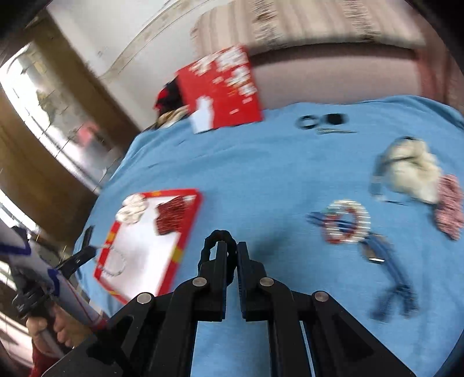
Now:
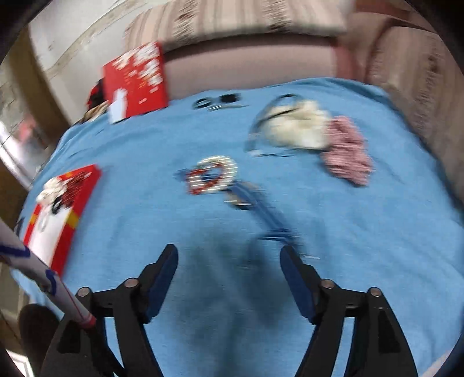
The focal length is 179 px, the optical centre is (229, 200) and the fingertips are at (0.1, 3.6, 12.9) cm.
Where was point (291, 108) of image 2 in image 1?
[412, 155]
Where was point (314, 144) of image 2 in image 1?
[428, 197]
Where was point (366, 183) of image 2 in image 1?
[458, 239]
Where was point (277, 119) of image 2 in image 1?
[400, 164]
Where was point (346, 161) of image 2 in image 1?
[450, 220]
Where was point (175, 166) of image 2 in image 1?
[301, 205]
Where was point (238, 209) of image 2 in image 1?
[369, 262]
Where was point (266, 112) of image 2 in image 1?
[390, 154]
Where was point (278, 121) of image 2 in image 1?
[402, 167]
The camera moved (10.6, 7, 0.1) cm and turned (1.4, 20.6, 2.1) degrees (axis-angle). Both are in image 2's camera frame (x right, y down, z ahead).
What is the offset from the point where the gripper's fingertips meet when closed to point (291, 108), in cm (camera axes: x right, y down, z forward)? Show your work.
Match in image 1: (412, 155)
Lens distortion: too large to triangulate
Depth ≈ 25.1 cm
Right of the camera ≈ 10.1 cm
Down from the camera ≈ -15.0 cm
Offset = (right, down, depth) - fingertips = (10.1, -15.0, 25.1) - (0.1, 3.6, 12.9) = (10.0, -18.6, 12.2) cm
If I closed now, would that point be between the fingertips? no
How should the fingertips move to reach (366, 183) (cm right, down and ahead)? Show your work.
Match in image 1: (458, 239)
Lens distortion: too large to triangulate
Depth ≈ 18.7 cm
Right of the camera ≈ 18.3 cm
Down from the camera ≈ -2.3 cm
Offset = (right, down, depth) - fingertips = (18.3, -2.3, 18.7) - (0.1, 3.6, 12.9) = (18.2, -5.9, 5.8) cm
If I closed now, would that point be between the fingertips? no
